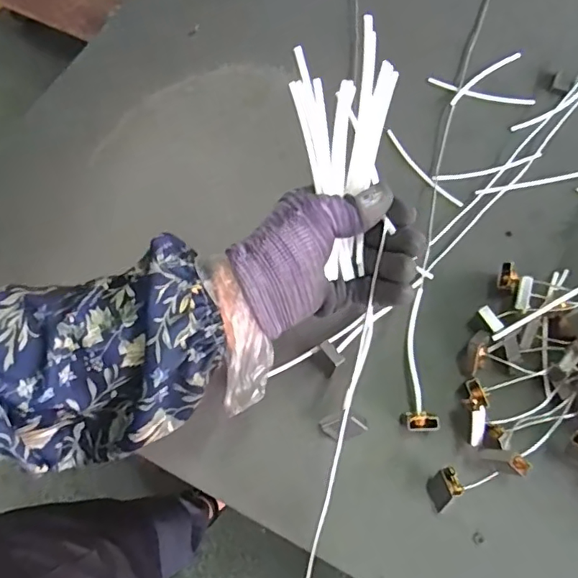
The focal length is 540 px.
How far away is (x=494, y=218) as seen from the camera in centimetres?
58.3

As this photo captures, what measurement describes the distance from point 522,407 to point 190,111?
508 millimetres

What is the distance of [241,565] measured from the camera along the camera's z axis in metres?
1.097

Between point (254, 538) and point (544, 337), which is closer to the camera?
point (544, 337)

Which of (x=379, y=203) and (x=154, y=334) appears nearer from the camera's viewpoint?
(x=154, y=334)

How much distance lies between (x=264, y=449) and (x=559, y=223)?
1.289 ft

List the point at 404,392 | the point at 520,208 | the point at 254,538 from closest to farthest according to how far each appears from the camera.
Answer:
the point at 404,392 < the point at 520,208 < the point at 254,538

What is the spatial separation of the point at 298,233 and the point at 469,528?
31.4cm

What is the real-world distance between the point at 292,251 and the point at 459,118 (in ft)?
1.358

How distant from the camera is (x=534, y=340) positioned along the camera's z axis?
0.504m

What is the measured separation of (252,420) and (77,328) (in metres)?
0.249

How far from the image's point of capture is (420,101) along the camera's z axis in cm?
65.2

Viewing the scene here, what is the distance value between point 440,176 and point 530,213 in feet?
0.343

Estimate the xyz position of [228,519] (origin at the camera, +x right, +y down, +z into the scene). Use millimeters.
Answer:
(-127, 488, 1139)

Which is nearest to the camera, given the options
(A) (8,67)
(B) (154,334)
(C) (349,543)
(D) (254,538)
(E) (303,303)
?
(B) (154,334)

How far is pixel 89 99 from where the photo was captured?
2.239ft

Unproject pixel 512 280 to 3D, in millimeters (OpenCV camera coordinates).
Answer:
(219, -8, 525)

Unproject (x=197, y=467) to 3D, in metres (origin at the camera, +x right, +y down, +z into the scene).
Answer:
(-0.086, 0.168, 0.506)

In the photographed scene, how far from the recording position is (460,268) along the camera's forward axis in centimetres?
55.9

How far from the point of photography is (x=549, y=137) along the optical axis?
0.616 meters

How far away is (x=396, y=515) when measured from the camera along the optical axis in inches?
18.65

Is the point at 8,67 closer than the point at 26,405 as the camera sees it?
No

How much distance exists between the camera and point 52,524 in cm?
52.9
